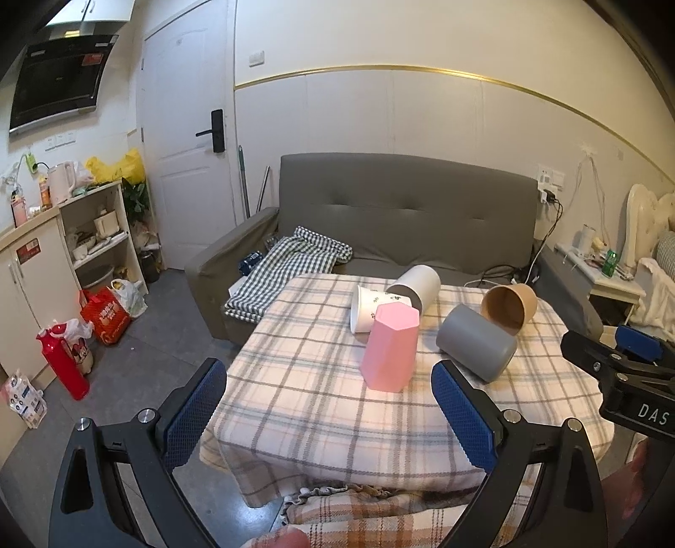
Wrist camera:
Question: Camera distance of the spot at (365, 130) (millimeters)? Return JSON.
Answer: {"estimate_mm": 971}

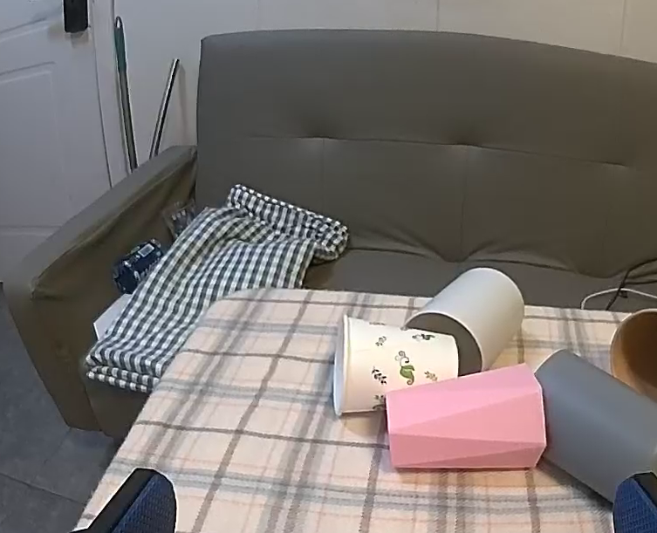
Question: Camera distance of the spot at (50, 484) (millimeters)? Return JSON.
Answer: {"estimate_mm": 925}

